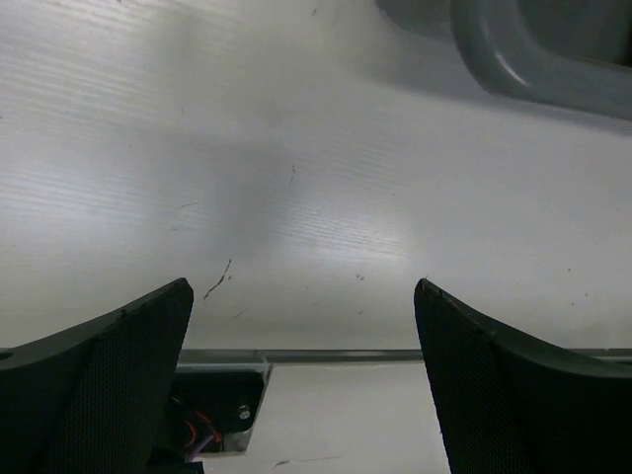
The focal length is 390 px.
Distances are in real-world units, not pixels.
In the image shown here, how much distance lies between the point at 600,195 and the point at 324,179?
0.308 meters

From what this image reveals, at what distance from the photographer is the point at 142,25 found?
0.710 feet

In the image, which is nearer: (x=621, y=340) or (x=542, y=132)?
(x=542, y=132)

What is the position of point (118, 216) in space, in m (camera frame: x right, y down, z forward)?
(-0.133, -0.016, 0.260)

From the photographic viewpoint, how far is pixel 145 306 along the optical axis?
11.1 cm

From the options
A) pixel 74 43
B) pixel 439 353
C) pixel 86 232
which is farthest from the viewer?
pixel 86 232

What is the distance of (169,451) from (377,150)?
10.69 inches

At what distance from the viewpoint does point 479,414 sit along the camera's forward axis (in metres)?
0.088

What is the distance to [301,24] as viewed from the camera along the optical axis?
241mm

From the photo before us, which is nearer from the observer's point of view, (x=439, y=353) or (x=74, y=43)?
(x=439, y=353)

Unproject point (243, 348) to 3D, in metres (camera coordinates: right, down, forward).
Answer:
(-0.065, 0.096, 0.345)

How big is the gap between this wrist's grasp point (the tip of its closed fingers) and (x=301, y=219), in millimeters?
158

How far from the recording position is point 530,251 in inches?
15.94

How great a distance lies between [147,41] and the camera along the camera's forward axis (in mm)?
220

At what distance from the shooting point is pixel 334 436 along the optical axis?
0.441m

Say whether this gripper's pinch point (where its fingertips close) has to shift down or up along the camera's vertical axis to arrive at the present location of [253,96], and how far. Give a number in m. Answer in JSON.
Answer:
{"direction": "up", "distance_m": 0.110}

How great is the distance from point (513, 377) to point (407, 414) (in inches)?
17.20

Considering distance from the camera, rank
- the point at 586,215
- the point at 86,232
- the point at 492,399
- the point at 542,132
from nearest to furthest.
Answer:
1. the point at 492,399
2. the point at 86,232
3. the point at 542,132
4. the point at 586,215

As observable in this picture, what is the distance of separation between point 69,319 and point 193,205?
0.125m

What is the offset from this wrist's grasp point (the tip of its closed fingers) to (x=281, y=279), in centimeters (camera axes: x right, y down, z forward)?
(-2.2, 1.6, 17.5)

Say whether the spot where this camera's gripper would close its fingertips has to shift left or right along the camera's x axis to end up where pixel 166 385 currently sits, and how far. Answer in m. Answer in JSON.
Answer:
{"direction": "left", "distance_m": 0.043}

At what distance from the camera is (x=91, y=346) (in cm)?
8.4

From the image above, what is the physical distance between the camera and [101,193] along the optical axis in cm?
25.0

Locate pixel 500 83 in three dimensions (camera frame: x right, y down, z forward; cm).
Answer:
(6.8, -5.8, 14.3)

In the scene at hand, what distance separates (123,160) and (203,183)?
0.051m

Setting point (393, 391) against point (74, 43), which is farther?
point (393, 391)

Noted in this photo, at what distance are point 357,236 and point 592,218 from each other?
0.902 ft
